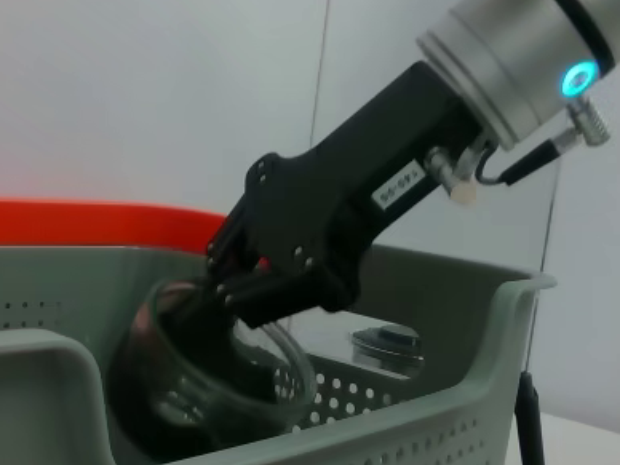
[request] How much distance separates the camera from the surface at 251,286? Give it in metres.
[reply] 0.413 m
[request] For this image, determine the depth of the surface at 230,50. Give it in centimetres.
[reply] 61.8 cm
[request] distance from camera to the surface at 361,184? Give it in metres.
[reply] 0.399 m
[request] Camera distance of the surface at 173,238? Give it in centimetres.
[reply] 54.3 cm
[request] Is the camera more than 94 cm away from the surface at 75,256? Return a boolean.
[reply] false
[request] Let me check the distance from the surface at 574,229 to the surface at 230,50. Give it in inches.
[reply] 20.6 in
